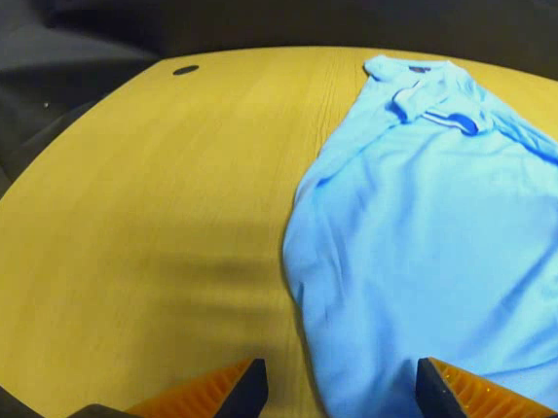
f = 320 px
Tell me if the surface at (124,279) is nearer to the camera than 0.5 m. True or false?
true

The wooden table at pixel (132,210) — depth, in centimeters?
25.6

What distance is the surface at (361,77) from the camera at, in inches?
16.9

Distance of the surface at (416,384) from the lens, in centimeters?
12.2

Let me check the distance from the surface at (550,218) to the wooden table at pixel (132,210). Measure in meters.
0.353

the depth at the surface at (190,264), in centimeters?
20.6

